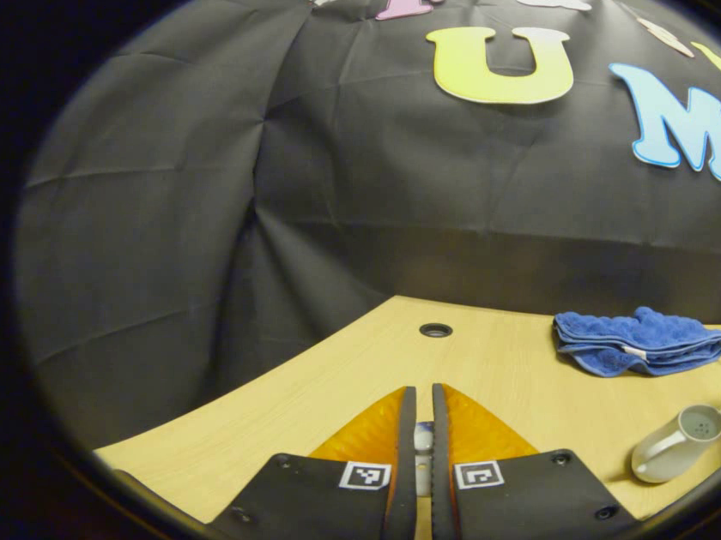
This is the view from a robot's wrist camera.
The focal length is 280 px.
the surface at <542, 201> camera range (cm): 41.3
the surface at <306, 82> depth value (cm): 57.6
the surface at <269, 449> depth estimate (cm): 17.9
